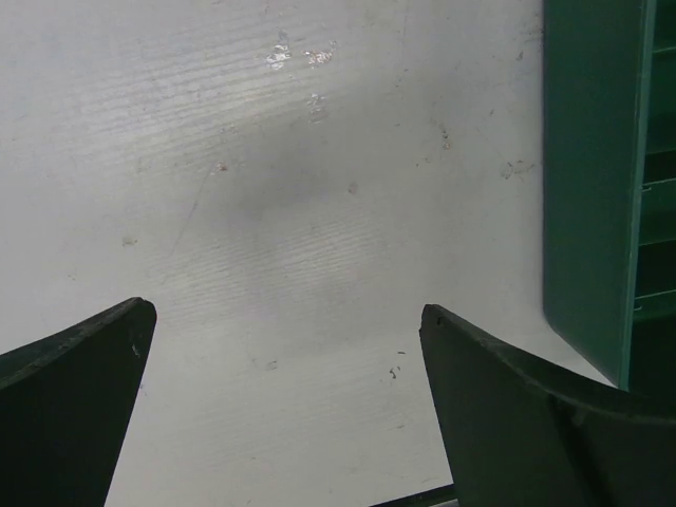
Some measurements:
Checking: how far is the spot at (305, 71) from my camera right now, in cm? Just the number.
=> 25.3
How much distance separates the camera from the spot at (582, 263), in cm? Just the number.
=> 26.0
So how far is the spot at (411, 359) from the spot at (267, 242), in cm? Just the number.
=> 12.8
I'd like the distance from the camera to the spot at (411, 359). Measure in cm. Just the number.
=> 31.5
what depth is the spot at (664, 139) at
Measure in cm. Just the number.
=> 29.6
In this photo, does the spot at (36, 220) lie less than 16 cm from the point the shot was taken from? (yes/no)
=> No.
